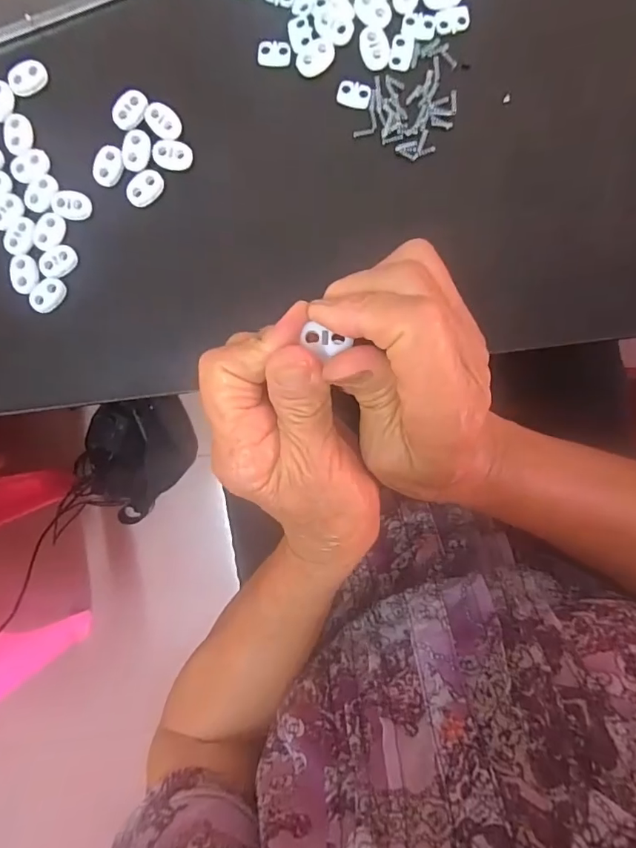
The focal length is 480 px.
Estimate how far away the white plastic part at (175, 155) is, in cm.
27.7
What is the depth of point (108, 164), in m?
0.273
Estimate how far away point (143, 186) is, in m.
0.275
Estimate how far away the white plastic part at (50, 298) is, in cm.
28.2
